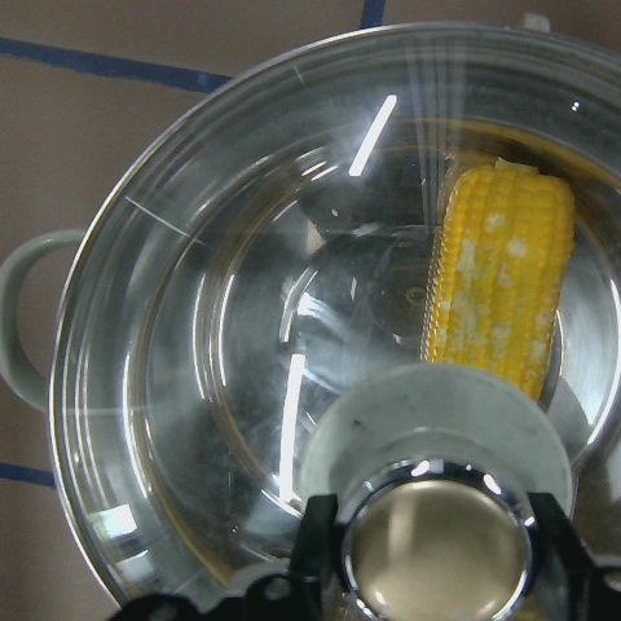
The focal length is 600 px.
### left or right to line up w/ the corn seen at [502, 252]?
right

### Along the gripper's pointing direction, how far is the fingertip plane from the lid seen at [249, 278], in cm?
11.4 centimetres

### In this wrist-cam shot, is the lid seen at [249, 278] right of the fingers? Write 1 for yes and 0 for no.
0

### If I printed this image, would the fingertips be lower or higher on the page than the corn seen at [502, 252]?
lower

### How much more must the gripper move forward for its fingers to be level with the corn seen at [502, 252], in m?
0.067 metres

